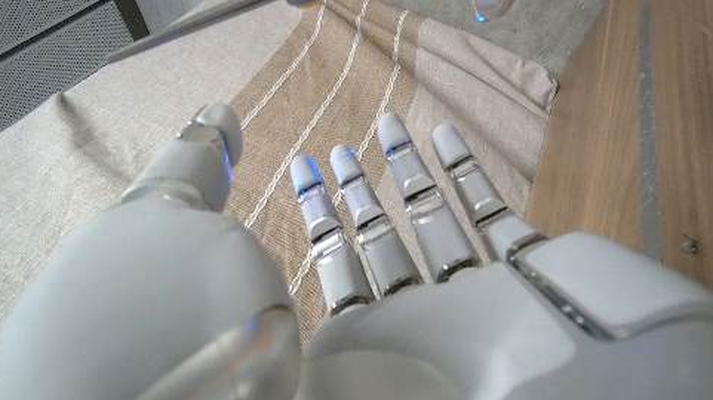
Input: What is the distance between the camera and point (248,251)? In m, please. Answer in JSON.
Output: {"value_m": 0.058}
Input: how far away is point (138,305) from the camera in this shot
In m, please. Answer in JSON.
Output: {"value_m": 0.047}
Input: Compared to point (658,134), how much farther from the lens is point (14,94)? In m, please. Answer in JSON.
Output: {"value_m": 0.843}
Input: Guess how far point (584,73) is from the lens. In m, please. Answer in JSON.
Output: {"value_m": 0.600}
